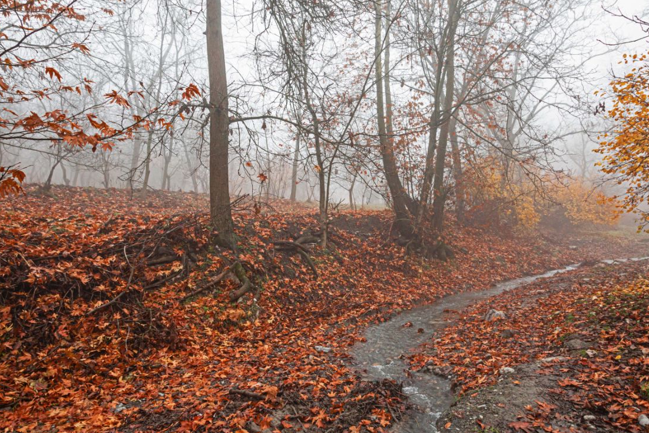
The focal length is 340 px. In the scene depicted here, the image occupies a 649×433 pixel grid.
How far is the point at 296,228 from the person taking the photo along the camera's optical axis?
11.0 meters

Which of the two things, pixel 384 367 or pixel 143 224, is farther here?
pixel 143 224

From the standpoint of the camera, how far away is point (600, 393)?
3.66m

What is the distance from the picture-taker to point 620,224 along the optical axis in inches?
1246

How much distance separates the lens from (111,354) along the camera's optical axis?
203 inches

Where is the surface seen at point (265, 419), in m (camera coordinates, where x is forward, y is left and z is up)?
(3.85, 0.64, -2.23)

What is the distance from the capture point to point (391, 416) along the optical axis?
4.09 metres

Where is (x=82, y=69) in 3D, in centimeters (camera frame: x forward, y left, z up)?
(1698, 1152, 706)

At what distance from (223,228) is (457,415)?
249 inches

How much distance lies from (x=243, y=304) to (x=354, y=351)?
2588mm

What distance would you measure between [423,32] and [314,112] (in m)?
4.69

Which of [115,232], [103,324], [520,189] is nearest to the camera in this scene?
[103,324]

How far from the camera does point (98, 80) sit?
24629mm

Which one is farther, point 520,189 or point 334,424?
point 520,189

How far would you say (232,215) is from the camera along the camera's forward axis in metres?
10.1

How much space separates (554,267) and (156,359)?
16958 mm

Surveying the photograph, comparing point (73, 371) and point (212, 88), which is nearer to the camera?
point (73, 371)

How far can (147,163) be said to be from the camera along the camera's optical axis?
8399 millimetres

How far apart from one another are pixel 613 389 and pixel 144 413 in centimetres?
524

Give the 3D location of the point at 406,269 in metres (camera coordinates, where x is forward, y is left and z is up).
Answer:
(11.64, -2.83, -1.81)

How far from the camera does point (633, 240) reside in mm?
22989

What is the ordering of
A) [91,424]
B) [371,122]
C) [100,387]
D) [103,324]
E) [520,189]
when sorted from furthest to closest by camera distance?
1. [520,189]
2. [371,122]
3. [103,324]
4. [100,387]
5. [91,424]

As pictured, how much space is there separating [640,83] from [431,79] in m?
8.34
